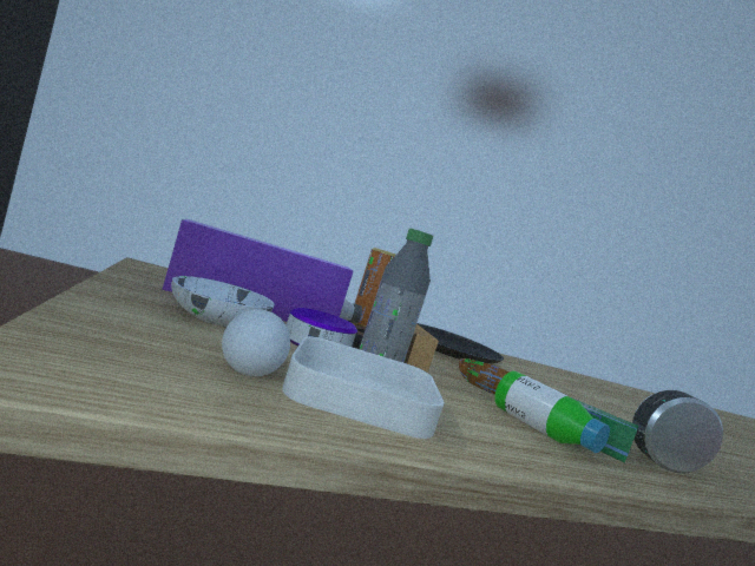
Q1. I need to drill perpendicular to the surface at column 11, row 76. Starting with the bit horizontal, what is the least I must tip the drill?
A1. About 0 deg

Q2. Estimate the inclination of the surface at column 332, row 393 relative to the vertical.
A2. About 0 deg

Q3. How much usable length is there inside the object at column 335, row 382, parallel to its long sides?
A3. About 13.1 cm

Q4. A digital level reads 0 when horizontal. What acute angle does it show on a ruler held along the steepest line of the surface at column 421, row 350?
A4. About 90 deg

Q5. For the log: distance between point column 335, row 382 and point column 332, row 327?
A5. About 16.5 cm

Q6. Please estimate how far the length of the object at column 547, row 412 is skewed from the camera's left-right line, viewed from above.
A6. About 52 deg

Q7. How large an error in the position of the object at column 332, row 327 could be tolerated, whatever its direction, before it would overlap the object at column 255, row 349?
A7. About 10.5 cm

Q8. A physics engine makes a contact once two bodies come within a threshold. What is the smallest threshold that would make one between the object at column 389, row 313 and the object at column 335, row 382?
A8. About 3.1 cm

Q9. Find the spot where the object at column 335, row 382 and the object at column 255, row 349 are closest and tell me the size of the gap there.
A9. About 0.4 cm

